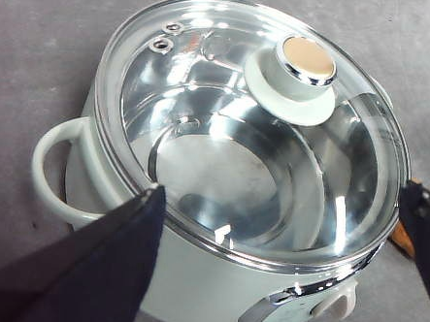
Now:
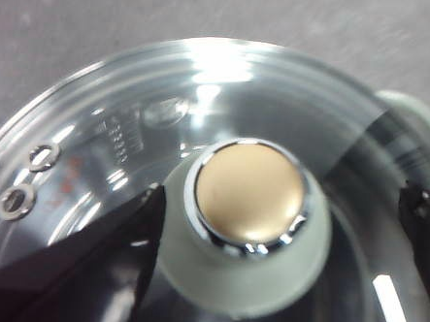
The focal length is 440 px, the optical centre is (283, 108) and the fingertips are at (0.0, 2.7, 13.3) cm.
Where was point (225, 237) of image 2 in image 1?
[296, 69]
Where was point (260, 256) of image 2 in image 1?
[310, 85]
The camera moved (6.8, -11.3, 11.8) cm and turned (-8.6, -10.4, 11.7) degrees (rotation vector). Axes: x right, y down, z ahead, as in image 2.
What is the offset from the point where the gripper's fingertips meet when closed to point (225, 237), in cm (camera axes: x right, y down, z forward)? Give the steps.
Same point in image 1: (296, 69)
Lens distortion: small
Corrected for the turn = (296, 69) rotated by (8.6, 10.4, -11.7) degrees = (363, -11)
Shift in y = -11 - 237 = -248 px
Pixels from centre = -11 - 108 = -119 px
Depth = (focal length · move down - pixels from centre · move ahead) / shift = (440 · (-11.3) - (-119) · 11.8) / (-248) = (-4972 - (-1404.2)) / (-248) = -3567.8 / (-248) = 14.4 cm
Right of the camera = (x - centre x) · depth / focal length = (225 - 283) · 14.4 / 440 = -1.9 cm
Down from the camera = (y - centre y) · depth / focal length = (237 - 108) · 14.4 / 440 = 4.2 cm
From the fingertips = (right, down, depth) - fingertips = (-1.9, 4.2, 14.4) - (0.0, 2.7, 13.3) = (-1.9, 1.5, 1.1) cm
Between the fingers? no
